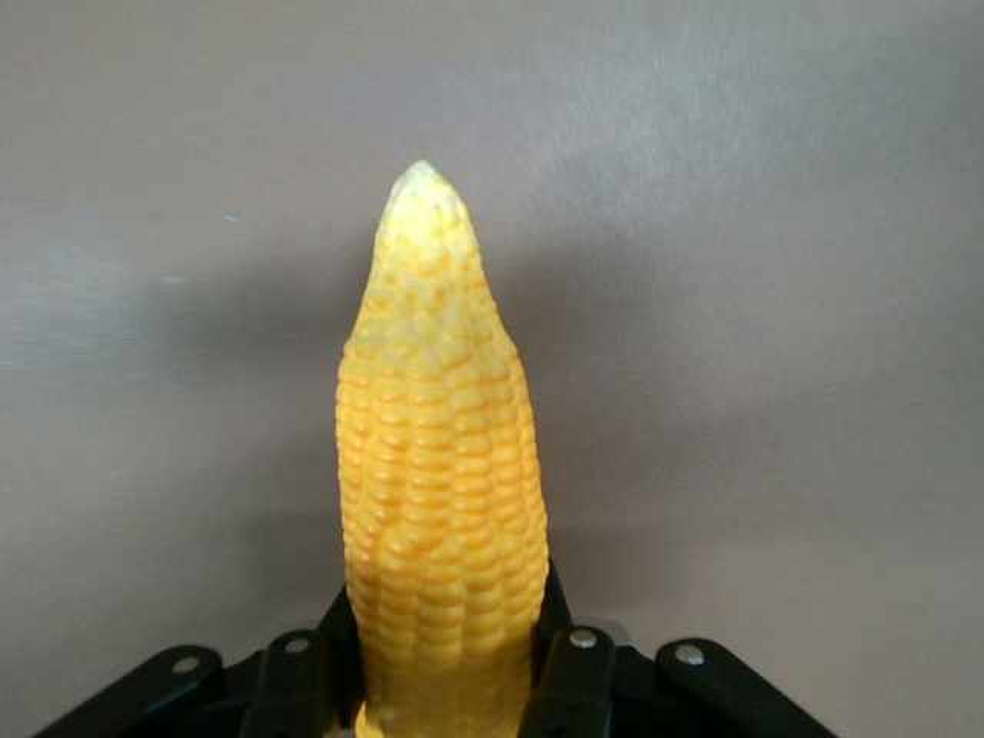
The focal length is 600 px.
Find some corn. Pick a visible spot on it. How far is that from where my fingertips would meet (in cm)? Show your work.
Where the fingertips would meet: pixel (456, 588), depth ~ 16.4 cm
Corn: pixel (438, 468), depth ~ 11.6 cm
Ahead = object depth - fingertip depth = 11.6 - 16.4 = -4.8 cm
Right of the fingertips ~ 0.0 cm
Down from the fingertips ~ -4.1 cm
Total distance = sqrt(ahead**2 + right**2 + down**2) = sqrt((-4.8)**2 + 0.0**2 + (-4.1)**2) = 6.3 cm
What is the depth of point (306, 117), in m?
0.150
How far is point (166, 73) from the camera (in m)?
0.148
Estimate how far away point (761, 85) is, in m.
0.145
